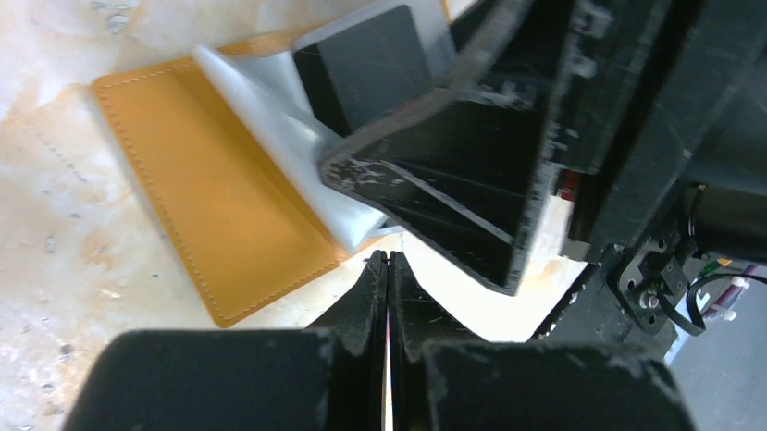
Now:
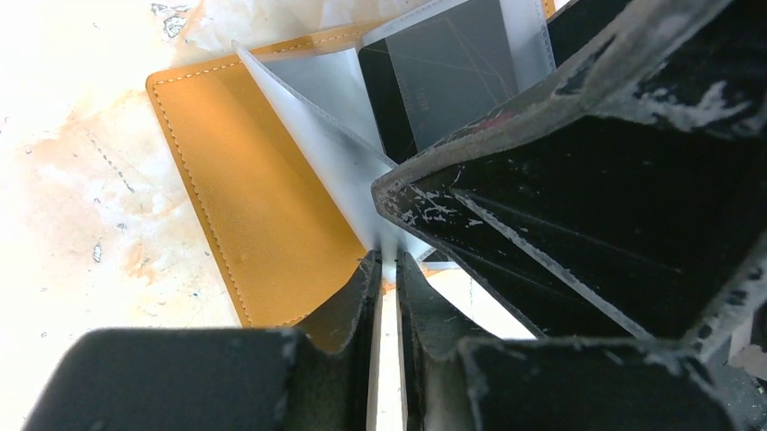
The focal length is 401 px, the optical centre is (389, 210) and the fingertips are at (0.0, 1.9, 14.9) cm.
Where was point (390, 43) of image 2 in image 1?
[322, 47]
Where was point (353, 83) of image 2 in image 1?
[292, 81]
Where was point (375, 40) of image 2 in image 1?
[307, 44]
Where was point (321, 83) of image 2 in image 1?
[267, 80]
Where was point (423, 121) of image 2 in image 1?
[355, 110]
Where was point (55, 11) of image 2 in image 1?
out of view
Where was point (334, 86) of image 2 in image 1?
[277, 83]
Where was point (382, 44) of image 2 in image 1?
[314, 48]
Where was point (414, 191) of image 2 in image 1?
[352, 162]
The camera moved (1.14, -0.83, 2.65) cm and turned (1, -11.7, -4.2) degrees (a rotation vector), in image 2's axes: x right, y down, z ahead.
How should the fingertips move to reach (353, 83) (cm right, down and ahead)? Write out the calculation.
Same point in image 1: (292, 81)
Lens distortion: small
Corrected for the turn = (292, 81) rotated by (-1, 11.7, 4.2) degrees = (385, 88)
Parallax in x = 385 - 353 = 32 px
Pixels from centre = 385 - 389 = -4 px
Depth = (focal length × move right - pixels from centre × move ahead) / parallax = (401 × 1.14 - (-4) × 2.65) / 32 = (457.14 - (-10.6)) / 32 = 467.74 / 32 = 14.6 cm
Right of the camera = (x - centre x) × depth / focal length = (353 - 389) × 14.6 / 401 = -1.3 cm
Down from the camera = (y - centre y) × depth / focal length = (83 - 210) × 14.6 / 401 = -4.6 cm
Offset = (right, down, depth) - fingertips = (-1.3, -4.6, 14.6) - (0.0, 1.9, 14.9) = (-1.3, -6.5, -0.3) cm
If I closed now, would that point be between the fingertips? no
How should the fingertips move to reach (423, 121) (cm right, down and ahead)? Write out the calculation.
Same point in image 1: (355, 110)
Lens distortion: small
Corrected for the turn = (355, 110) rotated by (-1, 11.7, 4.2) degrees = (444, 118)
Parallax in x = 444 - 423 = 21 px
Pixels from centre = 444 - 389 = 55 px
Depth = (focal length × move right - pixels from centre × move ahead) / parallax = (401 × 1.14 - 55 × 2.65) / 21 = (457.14 - 145.75) / 21 = 311.39 / 21 = 14.8 cm
Right of the camera = (x - centre x) × depth / focal length = (423 - 389) × 14.8 / 401 = 1.3 cm
Down from the camera = (y - centre y) × depth / focal length = (121 - 210) × 14.8 / 401 = -3.3 cm
Offset = (right, down, depth) - fingertips = (1.3, -3.3, 14.8) - (0.0, 1.9, 14.9) = (1.3, -5.2, -0.1) cm
If I closed now, would that point be between the fingertips? no
